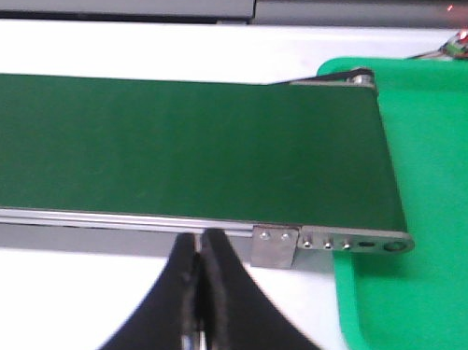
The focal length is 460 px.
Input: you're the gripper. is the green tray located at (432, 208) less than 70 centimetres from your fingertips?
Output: yep
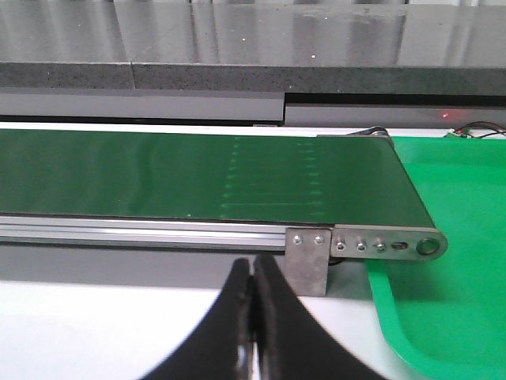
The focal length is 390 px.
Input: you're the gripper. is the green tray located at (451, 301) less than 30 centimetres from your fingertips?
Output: yep
